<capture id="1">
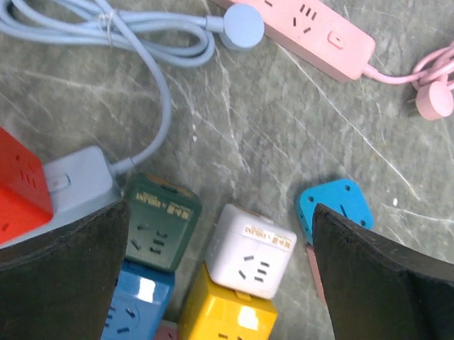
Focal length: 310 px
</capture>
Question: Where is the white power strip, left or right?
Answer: left

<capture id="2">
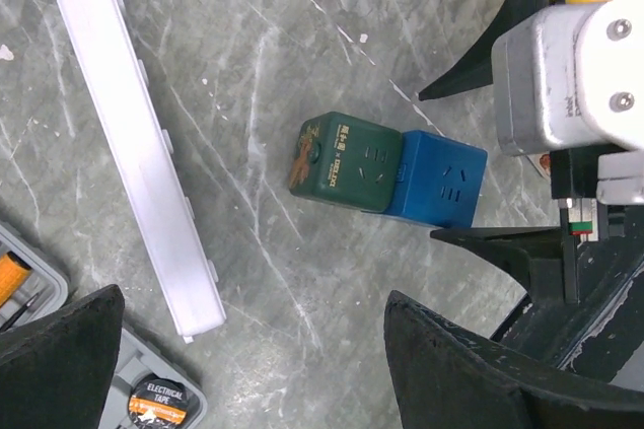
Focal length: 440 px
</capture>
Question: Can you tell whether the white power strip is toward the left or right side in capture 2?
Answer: left

